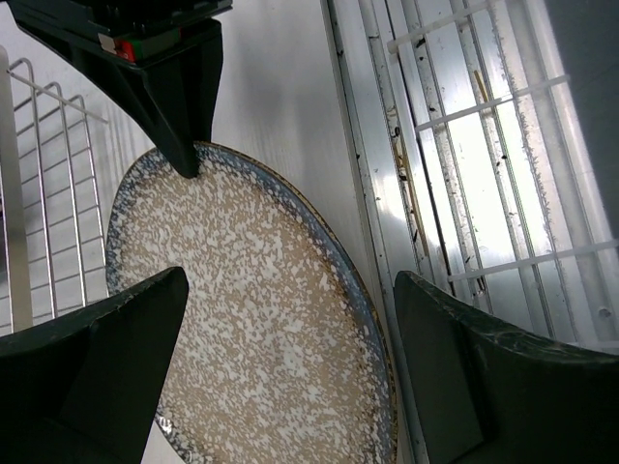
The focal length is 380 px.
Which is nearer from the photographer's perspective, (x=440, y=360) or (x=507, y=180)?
(x=440, y=360)

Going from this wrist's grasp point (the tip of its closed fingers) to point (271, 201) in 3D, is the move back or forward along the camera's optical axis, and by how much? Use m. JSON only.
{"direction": "forward", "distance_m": 0.048}

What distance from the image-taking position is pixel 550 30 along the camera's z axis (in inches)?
8.94

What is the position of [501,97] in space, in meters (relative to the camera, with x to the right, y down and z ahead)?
(0.125, -0.087, 0.235)

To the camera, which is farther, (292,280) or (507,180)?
(507,180)

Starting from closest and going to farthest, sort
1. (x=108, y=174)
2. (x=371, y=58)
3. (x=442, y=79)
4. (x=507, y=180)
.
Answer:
1. (x=507, y=180)
2. (x=442, y=79)
3. (x=371, y=58)
4. (x=108, y=174)

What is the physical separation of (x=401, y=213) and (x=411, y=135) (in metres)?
0.053

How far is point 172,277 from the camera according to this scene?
0.136 metres

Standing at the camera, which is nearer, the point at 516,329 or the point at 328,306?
the point at 516,329

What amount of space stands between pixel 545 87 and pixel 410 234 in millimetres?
119

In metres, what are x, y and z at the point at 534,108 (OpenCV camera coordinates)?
(0.141, -0.077, 0.227)

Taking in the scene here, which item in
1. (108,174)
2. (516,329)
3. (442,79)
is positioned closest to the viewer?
(516,329)

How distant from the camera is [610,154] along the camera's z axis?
0.707ft

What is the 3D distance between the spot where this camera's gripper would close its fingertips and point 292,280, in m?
0.055

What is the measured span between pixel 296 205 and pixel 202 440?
8.86 inches

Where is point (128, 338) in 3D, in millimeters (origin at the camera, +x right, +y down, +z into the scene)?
(-47, 28, 102)

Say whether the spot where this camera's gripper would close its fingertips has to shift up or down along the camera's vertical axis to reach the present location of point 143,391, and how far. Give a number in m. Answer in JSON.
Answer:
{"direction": "down", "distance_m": 0.030}

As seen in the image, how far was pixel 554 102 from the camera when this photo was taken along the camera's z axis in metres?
0.223

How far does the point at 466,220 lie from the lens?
0.241 meters

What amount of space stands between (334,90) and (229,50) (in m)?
0.111

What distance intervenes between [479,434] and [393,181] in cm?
20.3

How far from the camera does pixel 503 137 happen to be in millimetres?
234

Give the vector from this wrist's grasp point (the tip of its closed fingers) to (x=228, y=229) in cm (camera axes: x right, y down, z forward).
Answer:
(-3.9, -2.0, 7.9)

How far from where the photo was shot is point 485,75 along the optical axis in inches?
9.48

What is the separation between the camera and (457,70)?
0.248 metres

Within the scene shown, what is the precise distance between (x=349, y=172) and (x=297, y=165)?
4.4 centimetres

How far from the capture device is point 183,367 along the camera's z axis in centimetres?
29.6
